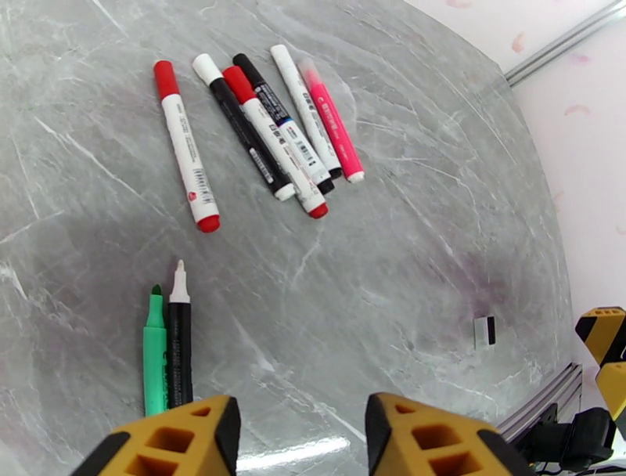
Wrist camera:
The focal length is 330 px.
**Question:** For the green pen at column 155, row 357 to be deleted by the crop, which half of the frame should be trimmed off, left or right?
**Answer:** Left.

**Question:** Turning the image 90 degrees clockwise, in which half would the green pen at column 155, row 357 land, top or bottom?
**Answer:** Top.

